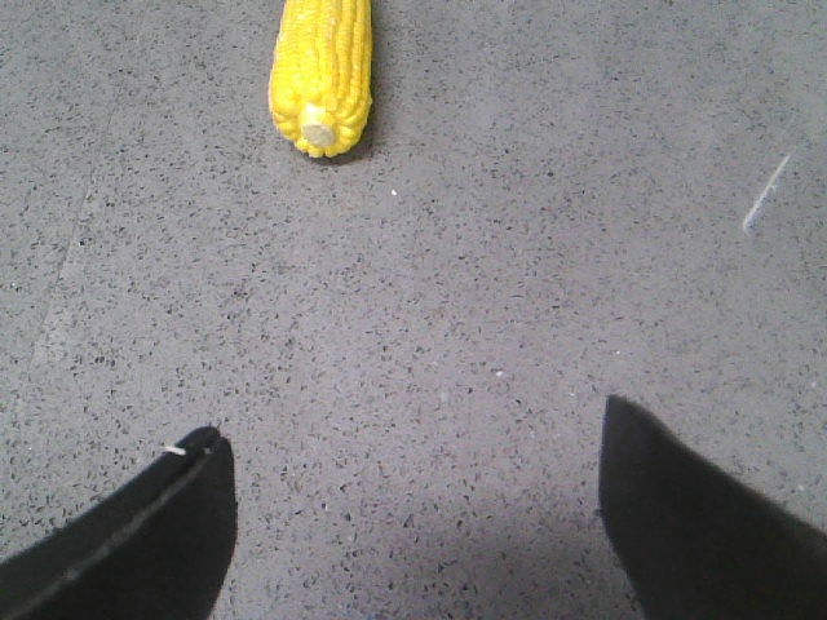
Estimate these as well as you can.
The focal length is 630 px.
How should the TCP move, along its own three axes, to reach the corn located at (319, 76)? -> left: 0.047 metres / up: 0.061 metres / forward: 0.223 metres
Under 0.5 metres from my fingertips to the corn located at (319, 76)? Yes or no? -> yes
